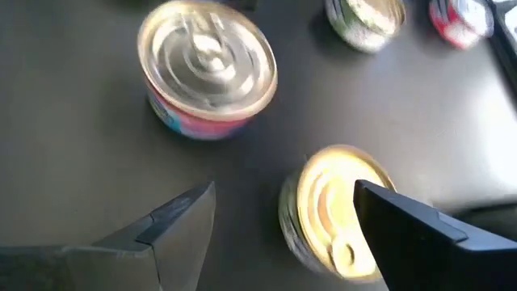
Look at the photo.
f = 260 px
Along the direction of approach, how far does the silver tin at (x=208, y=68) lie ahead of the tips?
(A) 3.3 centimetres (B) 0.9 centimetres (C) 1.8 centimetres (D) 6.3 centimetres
(D) 6.3 centimetres
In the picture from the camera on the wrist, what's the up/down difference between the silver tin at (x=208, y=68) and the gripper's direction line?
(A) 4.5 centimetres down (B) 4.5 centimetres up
(B) 4.5 centimetres up
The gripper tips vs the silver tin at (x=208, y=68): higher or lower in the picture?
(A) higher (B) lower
(B) lower
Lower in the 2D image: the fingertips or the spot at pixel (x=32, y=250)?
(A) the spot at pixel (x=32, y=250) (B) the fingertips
(A) the spot at pixel (x=32, y=250)
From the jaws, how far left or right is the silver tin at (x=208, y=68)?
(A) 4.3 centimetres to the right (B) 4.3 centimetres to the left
(B) 4.3 centimetres to the left
